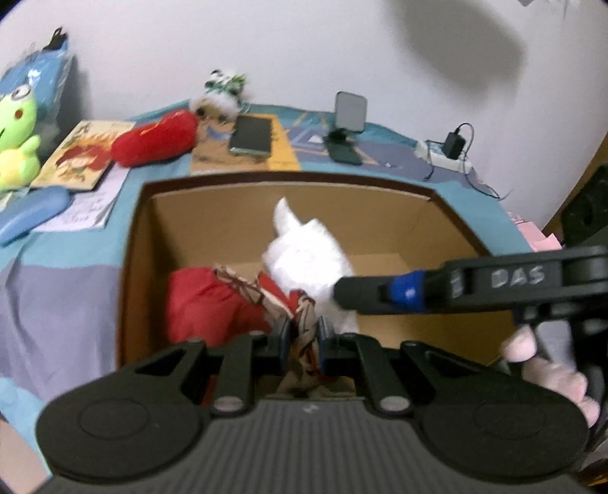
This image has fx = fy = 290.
> How far off is the cardboard box at (131, 266) from whoever took this picture, in mm? Roughly is fine.
~150 millimeters
> From the camera, how far is the printed red cloth toy at (243, 300), in mm? Roughly is fine.
~206 millimeters
> Compare the depth of point (101, 87) and the white plush at (307, 258); which is closer to the camera?
the white plush at (307, 258)
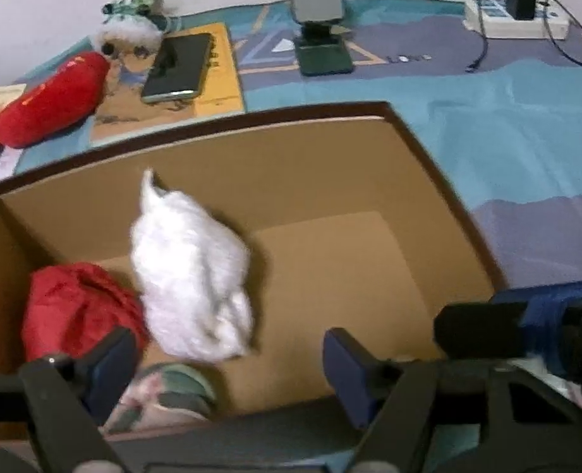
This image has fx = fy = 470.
> How far off is the panda plush at (131, 11) from whoever took this picture, in mm? Roughly is fine.
~559 millimeters
> From the camera, how far is the red plush at (52, 100), in mm? Roughly is fine.
~492 millimeters
> Compare the depth of the open cardboard box at (392, 171) and the stand at (316, 14); which is closer to the camera?
the open cardboard box
